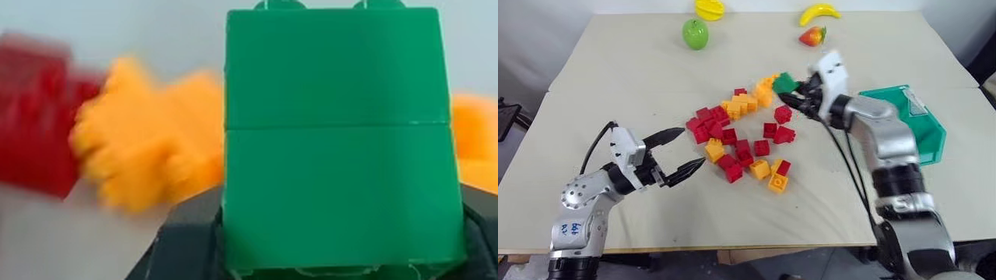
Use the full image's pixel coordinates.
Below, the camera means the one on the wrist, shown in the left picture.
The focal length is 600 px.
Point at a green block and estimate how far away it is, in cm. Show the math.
Pixel: (339, 156)
Endpoints: (225, 148), (454, 142)
Span in the image = sqrt((454 - 225)^2 + (148 - 142)^2) = 229 px
Actual span: about 3.2 cm
Distance = focal length * actual span / span in the image = 600 * 3.2 / 229 = 8.4 cm
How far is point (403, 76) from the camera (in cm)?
8.9
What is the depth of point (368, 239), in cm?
7.9
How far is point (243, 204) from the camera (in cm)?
8.2
